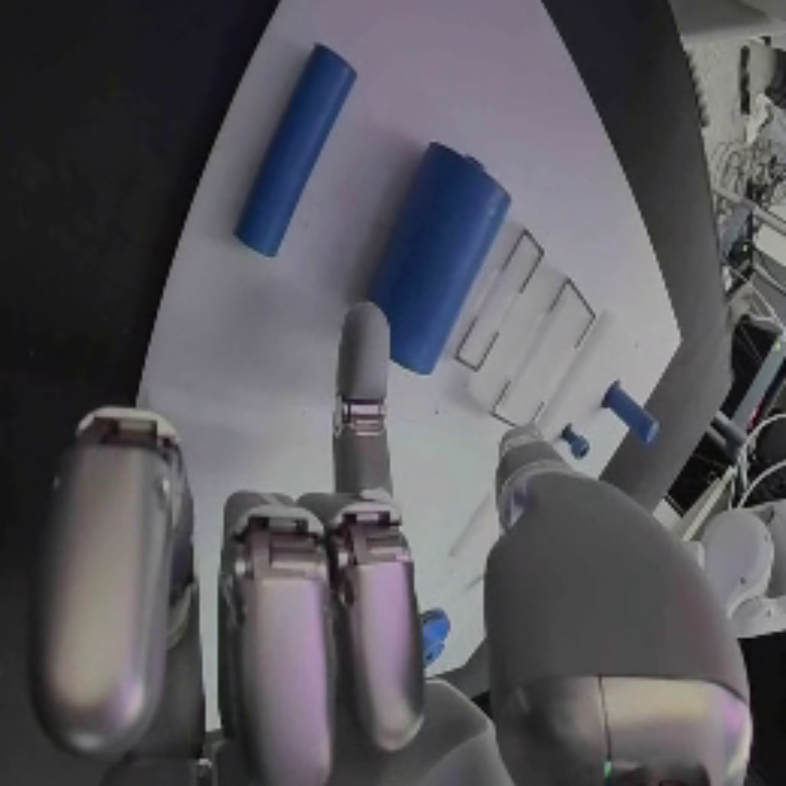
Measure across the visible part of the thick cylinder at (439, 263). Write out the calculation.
Actual size ≈ 3.1 cm
Opposite edges: (388, 241), (477, 280)
Apparent size = √((477 − 388)² + (280 − 241)²) = 97 px
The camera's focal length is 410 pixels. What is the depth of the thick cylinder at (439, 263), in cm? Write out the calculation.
Distance from the camera = focal length × actual size / apparent size = 410 × 3.1 / 97 = 13.1 cm
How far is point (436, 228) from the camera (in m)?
0.121
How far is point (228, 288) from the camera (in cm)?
11.8
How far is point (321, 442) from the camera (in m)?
0.170
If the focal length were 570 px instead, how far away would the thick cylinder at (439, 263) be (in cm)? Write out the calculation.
Distance from the camera = focal length × actual size / apparent size = 570 × 3.1 / 97 = 18.2 cm
